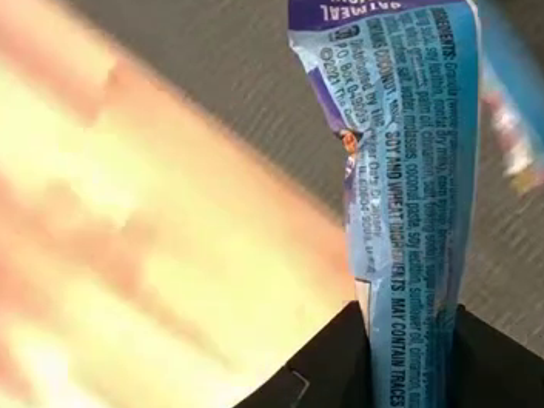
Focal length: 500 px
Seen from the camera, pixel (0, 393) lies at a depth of 17.6 inches.
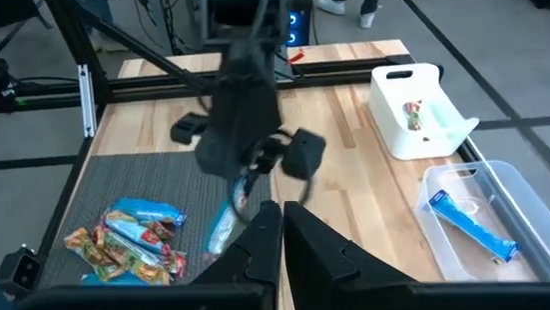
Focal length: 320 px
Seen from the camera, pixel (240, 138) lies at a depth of 11.5 inches.
